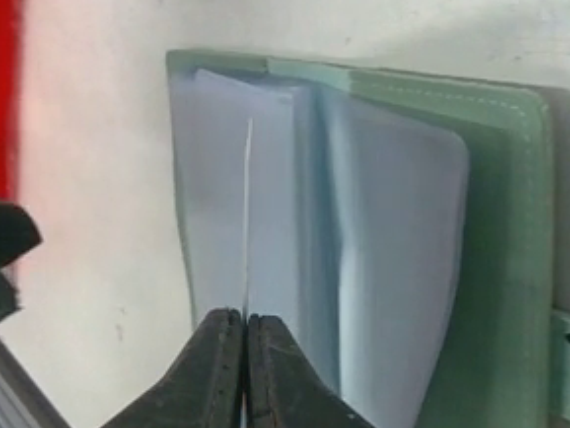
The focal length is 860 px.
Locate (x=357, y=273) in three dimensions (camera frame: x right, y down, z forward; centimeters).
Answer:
(1.8, 1.5, 21.9)

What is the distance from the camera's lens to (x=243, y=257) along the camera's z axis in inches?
10.76

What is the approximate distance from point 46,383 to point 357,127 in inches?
16.53

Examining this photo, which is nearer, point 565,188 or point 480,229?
point 565,188

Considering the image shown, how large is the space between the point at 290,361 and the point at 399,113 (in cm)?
9.4

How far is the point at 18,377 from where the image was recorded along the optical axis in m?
0.651

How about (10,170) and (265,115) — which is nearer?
(265,115)

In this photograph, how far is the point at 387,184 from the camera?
201mm

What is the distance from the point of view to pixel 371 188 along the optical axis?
20.7cm

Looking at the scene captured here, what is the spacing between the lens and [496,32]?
0.542 ft

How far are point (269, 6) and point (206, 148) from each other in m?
0.061

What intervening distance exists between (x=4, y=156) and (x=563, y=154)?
1.318 feet

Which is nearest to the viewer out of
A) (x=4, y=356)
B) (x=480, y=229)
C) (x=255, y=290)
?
(x=480, y=229)

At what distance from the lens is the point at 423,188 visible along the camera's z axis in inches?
7.50

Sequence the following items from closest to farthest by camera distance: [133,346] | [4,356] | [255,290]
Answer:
[255,290], [133,346], [4,356]

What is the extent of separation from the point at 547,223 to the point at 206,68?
0.134m

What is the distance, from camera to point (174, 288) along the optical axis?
0.330 metres

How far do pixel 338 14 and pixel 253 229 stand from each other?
81 mm

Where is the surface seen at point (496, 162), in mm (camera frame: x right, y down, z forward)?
(42, -10, 171)

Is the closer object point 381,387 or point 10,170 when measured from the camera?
point 381,387

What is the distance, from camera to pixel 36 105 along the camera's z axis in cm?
43.9

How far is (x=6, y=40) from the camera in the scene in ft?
1.457

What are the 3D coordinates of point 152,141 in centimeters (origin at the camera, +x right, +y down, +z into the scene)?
(-4.9, -2.7, 31.9)
